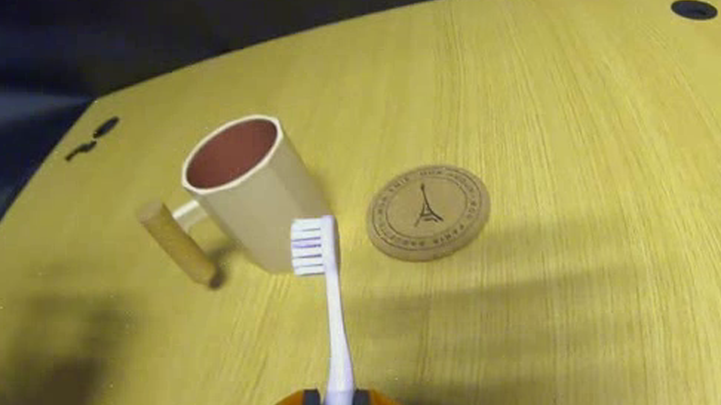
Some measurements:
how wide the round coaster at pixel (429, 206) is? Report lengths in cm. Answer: 8.4 cm
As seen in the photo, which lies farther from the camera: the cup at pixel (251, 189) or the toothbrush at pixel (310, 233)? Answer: The cup
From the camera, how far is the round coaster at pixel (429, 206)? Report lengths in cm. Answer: 32.4 cm
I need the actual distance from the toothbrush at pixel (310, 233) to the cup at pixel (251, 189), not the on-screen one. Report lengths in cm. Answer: 10.5 cm
